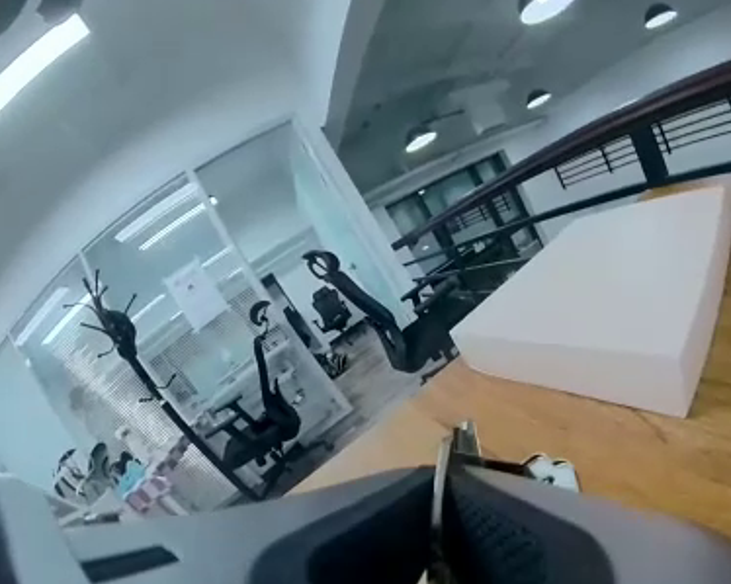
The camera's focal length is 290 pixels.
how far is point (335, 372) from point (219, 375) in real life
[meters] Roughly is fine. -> Roughly 1.62 meters.
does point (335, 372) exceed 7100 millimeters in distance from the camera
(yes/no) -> No.
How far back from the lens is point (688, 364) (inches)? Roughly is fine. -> Roughly 4 inches.
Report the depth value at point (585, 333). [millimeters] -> Roughly 165 millimeters.
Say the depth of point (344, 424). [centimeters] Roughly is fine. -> Roughly 230 centimeters.
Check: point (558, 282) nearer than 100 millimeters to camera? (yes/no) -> No.
